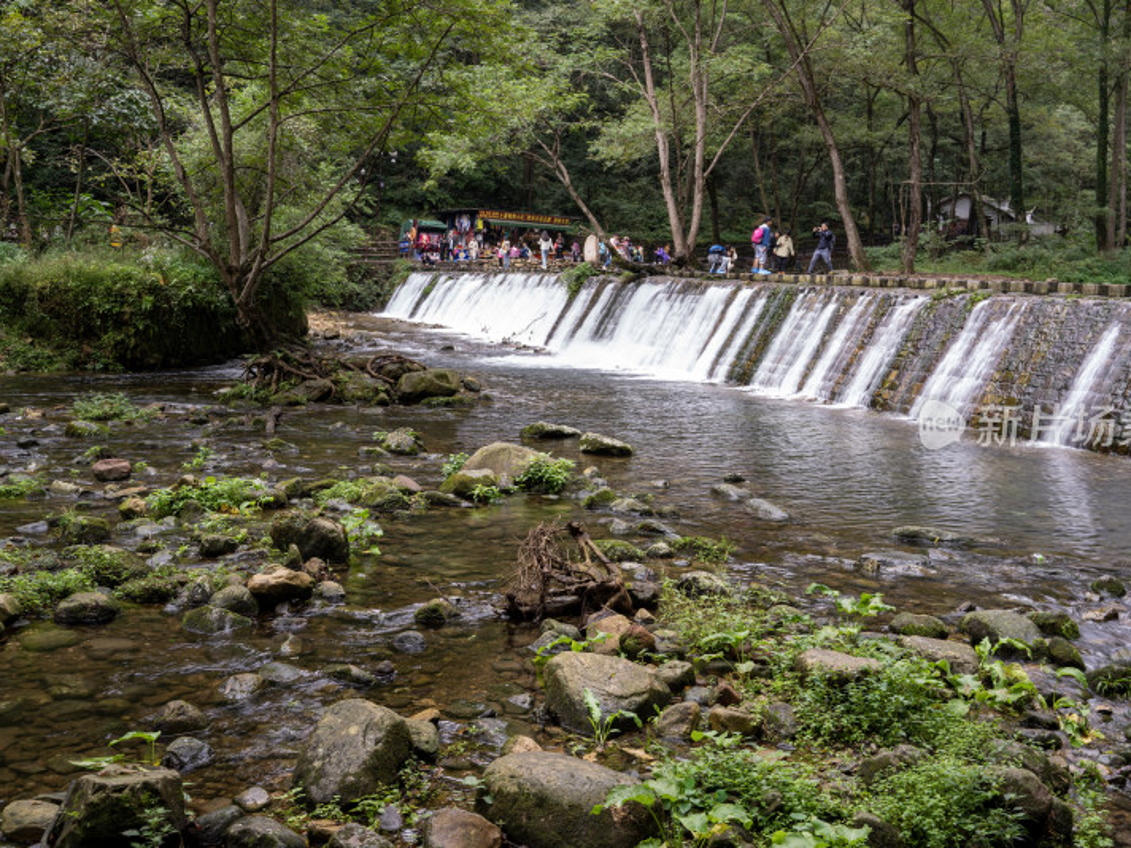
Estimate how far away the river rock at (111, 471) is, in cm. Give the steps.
Edges: (91, 471), (131, 468)
Physical size: about 39.0 cm
Apparent size = sqrt((131 - 91)^2 + (471 - 468)^2) = 40 px
Focal length: about 880 px
Distance = focal length * physical size / apparent size = 880 * 39.0 / 40 = 858.0 cm
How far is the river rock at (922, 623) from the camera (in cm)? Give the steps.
Edges: (889, 623), (948, 629)
Physical size: about 34.5 cm
Apparent size = sqrt((948 - 889)^2 + (629 - 623)^2) = 59 px
Distance = focal length * physical size / apparent size = 880 * 34.5 / 59 = 514.6 cm
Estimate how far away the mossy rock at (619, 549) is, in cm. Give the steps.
Edges: (594, 541), (644, 558)
Physical size: about 39.0 cm
Apparent size = sqrt((644 - 594)^2 + (558 - 541)^2) = 53 px
Distance = focal length * physical size / apparent size = 880 * 39.0 / 53 = 647.5 cm
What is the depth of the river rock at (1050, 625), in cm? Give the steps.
Edges: (1027, 617), (1078, 624)
Physical size: about 30.9 cm
Apparent size = sqrt((1078 - 1027)^2 + (624 - 617)^2) = 51 px
Distance = focal length * physical size / apparent size = 880 * 30.9 / 51 = 533.2 cm
